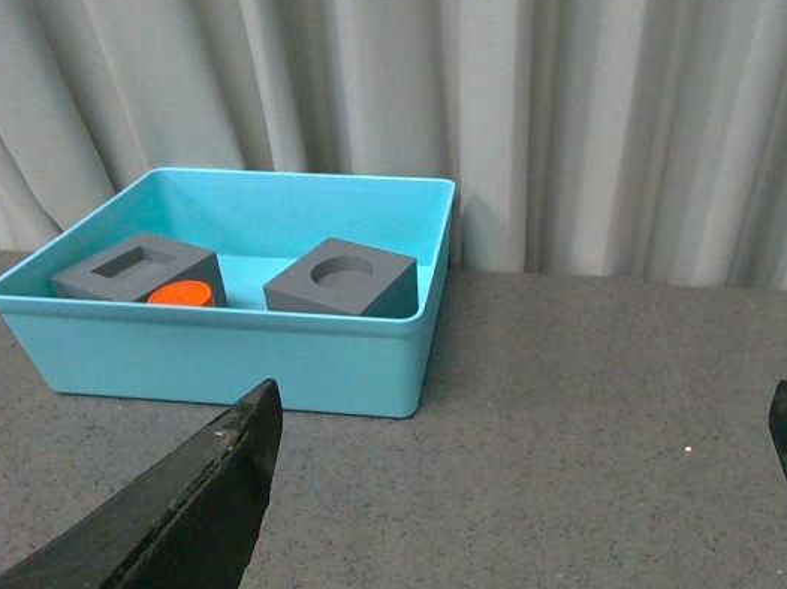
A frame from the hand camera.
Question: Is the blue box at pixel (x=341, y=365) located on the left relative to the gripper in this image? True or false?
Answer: true

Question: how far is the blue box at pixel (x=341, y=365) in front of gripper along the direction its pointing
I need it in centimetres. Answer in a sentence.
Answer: Along where the gripper points, the separation between its tips and the blue box at pixel (x=341, y=365) is 25.3 centimetres.

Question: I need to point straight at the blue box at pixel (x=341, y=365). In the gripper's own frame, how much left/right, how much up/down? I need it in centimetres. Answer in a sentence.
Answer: Aligning the claw with the blue box at pixel (x=341, y=365) in the gripper's own frame takes 9.6 centimetres to the left and 20.7 centimetres down.

